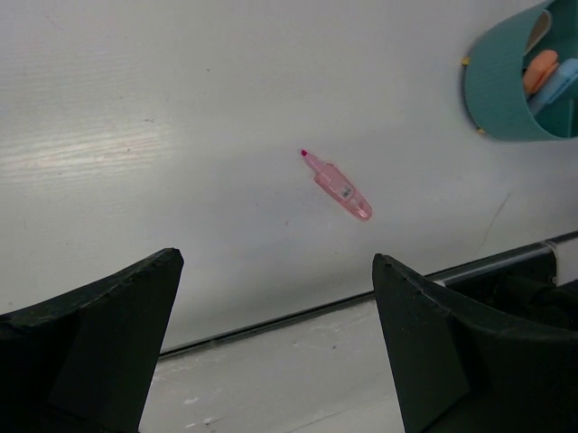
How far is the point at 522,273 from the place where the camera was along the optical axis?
51.0cm

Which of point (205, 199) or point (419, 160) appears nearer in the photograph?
point (205, 199)

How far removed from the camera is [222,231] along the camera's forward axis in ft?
1.253

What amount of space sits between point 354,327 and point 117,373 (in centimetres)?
38.4

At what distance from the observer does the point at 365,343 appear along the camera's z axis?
0.457 meters

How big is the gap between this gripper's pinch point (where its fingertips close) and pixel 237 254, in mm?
248

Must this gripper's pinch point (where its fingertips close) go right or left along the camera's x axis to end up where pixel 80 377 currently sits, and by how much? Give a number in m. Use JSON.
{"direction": "left", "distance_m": 0.042}

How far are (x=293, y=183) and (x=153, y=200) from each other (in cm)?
14.9

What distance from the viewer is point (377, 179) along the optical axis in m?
0.428

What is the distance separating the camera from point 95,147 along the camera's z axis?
33.3 centimetres

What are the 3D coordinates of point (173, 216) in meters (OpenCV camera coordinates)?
(-0.118, -0.004, 0.364)

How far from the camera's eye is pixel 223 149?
36.9 cm

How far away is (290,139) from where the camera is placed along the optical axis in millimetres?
388

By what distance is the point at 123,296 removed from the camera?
3.93 inches

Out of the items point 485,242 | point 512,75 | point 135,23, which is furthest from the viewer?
point 485,242

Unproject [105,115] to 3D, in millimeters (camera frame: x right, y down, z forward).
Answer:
(-173, -98, 331)

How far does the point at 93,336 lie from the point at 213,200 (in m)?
0.294

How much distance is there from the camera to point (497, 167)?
480 mm

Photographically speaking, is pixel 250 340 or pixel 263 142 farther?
pixel 250 340

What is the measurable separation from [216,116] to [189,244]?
13.6cm

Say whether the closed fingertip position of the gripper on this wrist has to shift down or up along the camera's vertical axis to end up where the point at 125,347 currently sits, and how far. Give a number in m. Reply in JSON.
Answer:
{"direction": "down", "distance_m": 0.020}

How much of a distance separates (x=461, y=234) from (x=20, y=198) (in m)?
0.508

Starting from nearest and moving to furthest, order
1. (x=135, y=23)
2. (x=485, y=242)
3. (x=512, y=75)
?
(x=135, y=23) < (x=512, y=75) < (x=485, y=242)

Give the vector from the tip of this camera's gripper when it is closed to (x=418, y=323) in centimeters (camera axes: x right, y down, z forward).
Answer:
(4.2, 1.2, -5.2)

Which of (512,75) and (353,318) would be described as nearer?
(512,75)

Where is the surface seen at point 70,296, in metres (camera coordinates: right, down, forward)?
(-0.057, 0.020, 0.092)

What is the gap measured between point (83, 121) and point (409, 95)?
354 millimetres
